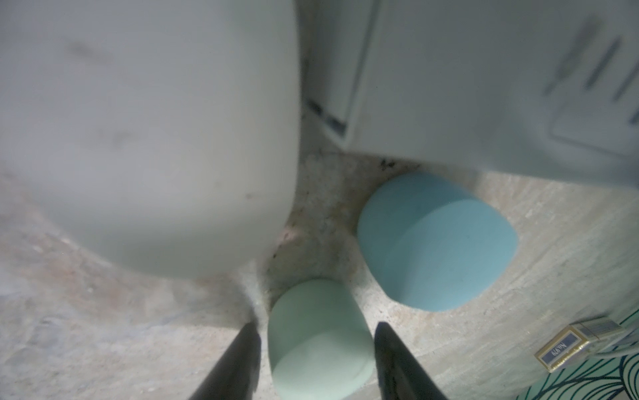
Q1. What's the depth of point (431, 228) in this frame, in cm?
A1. Somewhere near 6.6 centimeters.

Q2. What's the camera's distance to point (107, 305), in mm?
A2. 76 millimeters from the camera.

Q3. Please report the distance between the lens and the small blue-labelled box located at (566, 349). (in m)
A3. That's 0.251 meters.

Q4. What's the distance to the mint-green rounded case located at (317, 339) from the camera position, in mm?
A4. 74 millimeters or so.

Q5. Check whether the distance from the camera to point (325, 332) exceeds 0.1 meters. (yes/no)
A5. No.

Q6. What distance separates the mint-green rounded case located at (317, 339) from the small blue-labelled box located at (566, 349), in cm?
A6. That's roughly 35.1 centimeters.

